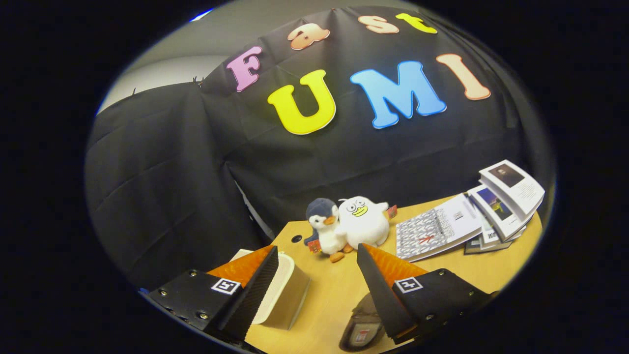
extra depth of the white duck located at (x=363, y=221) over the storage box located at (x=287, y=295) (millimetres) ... 132
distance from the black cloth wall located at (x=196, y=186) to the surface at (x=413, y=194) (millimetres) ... 1167
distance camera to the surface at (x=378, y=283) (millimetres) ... 80
